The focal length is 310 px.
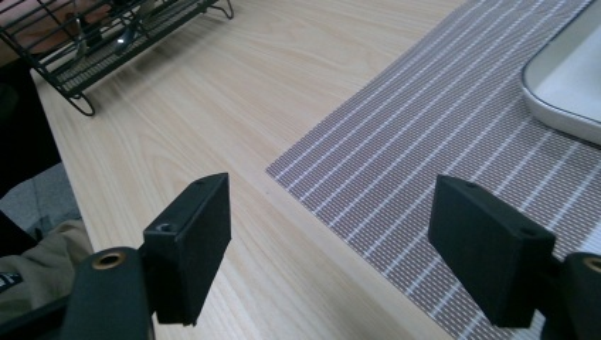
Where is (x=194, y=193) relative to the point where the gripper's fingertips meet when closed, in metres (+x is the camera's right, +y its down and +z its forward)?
(-0.038, 0.000, -0.026)

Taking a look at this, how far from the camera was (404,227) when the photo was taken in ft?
0.52

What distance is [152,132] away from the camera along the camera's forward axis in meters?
0.27

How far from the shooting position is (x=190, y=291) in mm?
70

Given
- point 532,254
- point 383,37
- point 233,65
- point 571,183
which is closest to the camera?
point 532,254

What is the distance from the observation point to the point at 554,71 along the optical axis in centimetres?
18.5

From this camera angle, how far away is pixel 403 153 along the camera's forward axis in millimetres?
184

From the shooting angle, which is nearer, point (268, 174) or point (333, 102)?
point (268, 174)

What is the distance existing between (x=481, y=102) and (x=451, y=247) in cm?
13.7

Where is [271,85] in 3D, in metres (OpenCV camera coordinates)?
(-0.025, -0.073, 0.266)

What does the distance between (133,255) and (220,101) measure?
0.23 m

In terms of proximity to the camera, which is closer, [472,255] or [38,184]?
[472,255]

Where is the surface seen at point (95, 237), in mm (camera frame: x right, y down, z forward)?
(-143, 47, 213)

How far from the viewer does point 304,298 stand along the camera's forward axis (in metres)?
0.15

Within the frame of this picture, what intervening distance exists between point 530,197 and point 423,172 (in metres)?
0.05

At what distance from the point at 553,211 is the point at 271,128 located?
17.3 centimetres

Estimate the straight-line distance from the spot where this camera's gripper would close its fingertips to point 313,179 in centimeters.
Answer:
8.0

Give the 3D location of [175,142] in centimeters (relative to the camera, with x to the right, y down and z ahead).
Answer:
(-10.4, -2.3, 25.5)

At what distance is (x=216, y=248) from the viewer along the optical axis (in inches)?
3.49

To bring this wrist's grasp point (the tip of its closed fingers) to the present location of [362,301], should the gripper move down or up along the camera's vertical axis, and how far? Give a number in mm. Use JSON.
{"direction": "down", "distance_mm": 54}

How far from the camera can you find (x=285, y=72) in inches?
10.66

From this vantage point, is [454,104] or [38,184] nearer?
[454,104]

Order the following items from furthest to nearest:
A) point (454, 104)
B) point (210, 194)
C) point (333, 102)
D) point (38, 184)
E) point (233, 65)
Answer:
point (38, 184) > point (233, 65) > point (333, 102) > point (454, 104) > point (210, 194)

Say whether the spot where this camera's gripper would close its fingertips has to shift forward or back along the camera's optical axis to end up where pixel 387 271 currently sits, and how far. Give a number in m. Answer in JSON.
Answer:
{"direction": "forward", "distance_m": 0.034}

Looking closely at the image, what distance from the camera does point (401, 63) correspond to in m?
0.23

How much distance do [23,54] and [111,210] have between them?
0.22m

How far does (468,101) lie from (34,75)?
1.825ft
